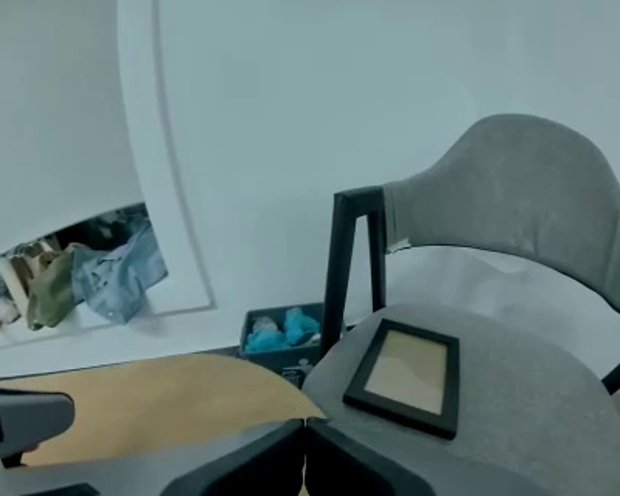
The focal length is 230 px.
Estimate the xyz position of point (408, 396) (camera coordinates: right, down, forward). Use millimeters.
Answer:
(102, 145, 194)

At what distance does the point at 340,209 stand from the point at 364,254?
49.8cm

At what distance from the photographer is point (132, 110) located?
0.48m

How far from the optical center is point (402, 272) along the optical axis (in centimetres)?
81.6

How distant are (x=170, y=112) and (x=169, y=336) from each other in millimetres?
679

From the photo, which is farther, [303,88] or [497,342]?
[303,88]

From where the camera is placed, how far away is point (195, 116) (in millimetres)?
536

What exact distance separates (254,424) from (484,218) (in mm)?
499

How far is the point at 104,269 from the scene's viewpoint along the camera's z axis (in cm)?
63.0

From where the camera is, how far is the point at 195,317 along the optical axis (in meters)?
0.70

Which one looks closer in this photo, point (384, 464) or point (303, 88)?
point (384, 464)

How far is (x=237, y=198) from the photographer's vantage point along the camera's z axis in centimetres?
62.4

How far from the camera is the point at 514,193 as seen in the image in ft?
1.21

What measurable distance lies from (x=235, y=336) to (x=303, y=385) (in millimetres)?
590

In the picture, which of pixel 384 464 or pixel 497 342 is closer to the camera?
pixel 384 464

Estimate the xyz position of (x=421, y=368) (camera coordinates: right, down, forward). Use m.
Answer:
(0.130, 0.134, 0.231)

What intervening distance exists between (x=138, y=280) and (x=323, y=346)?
61.6cm

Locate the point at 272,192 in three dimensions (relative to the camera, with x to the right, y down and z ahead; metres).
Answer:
(-0.099, -0.152, 0.641)

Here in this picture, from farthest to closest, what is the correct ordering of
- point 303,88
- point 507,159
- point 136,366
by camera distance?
1. point 303,88
2. point 507,159
3. point 136,366

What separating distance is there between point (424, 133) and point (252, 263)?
25.62 inches

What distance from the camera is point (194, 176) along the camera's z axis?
582 mm

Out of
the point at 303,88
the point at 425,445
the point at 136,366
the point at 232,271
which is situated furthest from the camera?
the point at 232,271

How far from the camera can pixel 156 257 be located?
27.19 inches
